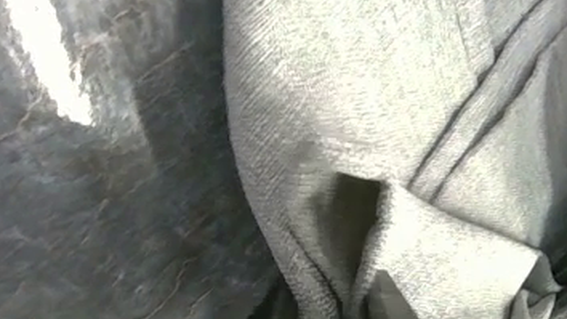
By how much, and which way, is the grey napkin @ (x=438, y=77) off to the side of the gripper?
0.030 m right or so.
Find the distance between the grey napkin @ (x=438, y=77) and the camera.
The grey napkin @ (x=438, y=77) sits about 0.181 m away.
